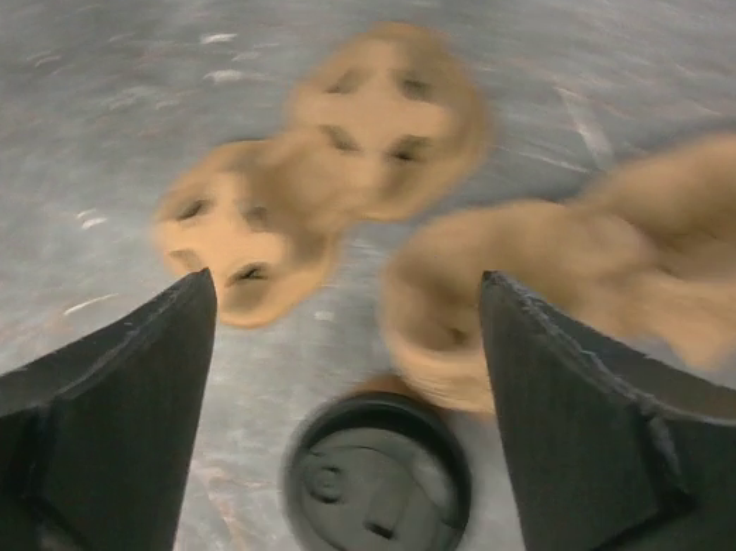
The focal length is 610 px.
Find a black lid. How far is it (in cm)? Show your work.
Pixel: (378, 474)
Edges: (285, 471), (468, 471)
Size in the image = 468 - 285 = 183 px
Physical size ≈ 8.2 cm
Distance from the camera = focal length · physical size / size in the image = 610 · 8.2 / 183 = 27.3 cm
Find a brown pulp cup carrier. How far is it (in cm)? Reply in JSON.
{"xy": [669, 227], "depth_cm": 31.4}
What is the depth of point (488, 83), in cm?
35.1
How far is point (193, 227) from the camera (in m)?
0.34
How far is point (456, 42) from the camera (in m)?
0.35
